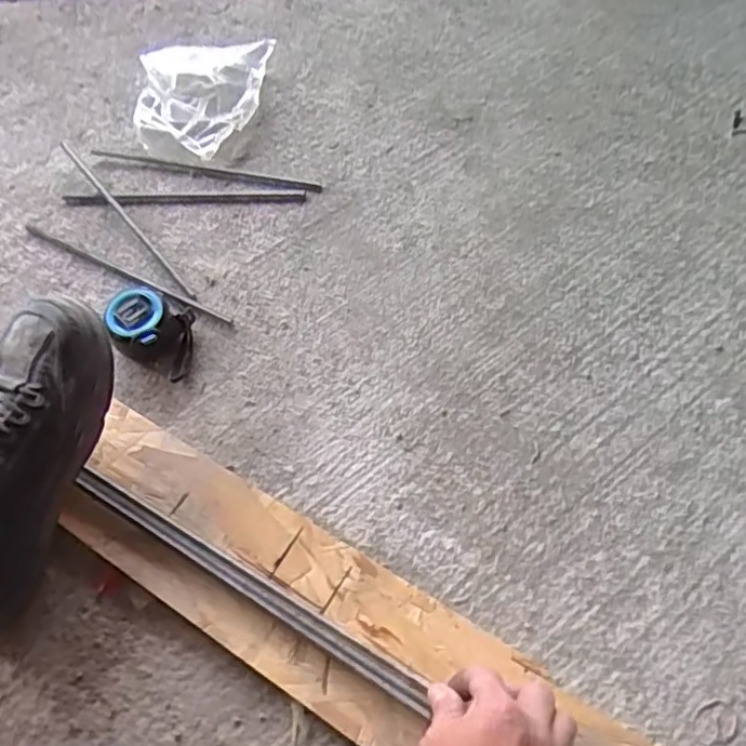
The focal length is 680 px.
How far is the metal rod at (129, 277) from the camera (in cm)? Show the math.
Edges: (25, 226), (233, 324)
True size ≈ 23.0 cm
Apparent size = √((233 − 25)² + (324 − 226)²) = 230 px
Depth = focal length × true size / apparent size = 680 × 23.0 / 230 = 68.0 cm
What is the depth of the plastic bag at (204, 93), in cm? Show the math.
Edges: (136, 102), (260, 101)
True size ≈ 14.5 cm
Apparent size = √((260 − 136)² + (102 − 101)²) = 124 px
Depth = focal length × true size / apparent size = 680 × 14.5 / 124 = 79.5 cm
